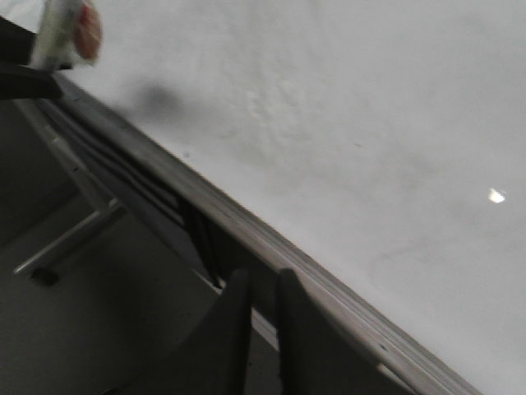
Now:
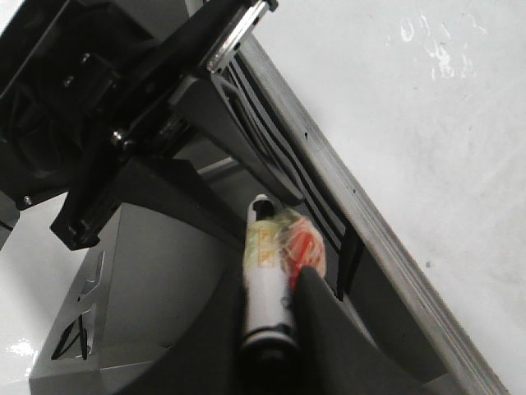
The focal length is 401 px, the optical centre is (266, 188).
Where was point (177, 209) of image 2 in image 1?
moved
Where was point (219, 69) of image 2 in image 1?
moved
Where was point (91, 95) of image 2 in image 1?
moved
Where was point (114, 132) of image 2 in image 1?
out of view
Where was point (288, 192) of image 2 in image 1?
moved
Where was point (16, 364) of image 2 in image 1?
out of view
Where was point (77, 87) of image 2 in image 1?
moved
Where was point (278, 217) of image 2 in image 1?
moved
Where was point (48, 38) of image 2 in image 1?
moved
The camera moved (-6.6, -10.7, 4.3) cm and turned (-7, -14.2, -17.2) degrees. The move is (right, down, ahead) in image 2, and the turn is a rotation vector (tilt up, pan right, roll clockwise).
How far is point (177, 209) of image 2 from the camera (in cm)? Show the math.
Same point in image 1: it moved, so can't triangulate
Depth ~ 17.7 cm
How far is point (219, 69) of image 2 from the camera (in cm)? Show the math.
Same point in image 1: it moved, so can't triangulate
Depth ~ 18.4 cm
